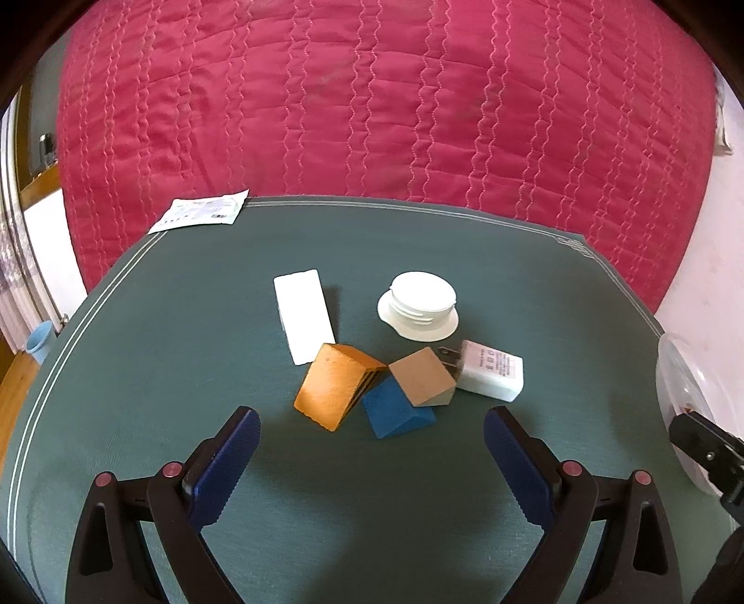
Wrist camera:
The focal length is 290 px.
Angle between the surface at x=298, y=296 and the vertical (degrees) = 44
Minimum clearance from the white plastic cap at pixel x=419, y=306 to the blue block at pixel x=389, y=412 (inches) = 2.2
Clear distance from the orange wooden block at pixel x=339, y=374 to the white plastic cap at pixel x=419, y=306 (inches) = 2.0
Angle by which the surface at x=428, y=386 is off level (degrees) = 11
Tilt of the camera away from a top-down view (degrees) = 51
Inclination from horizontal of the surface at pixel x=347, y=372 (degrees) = 43
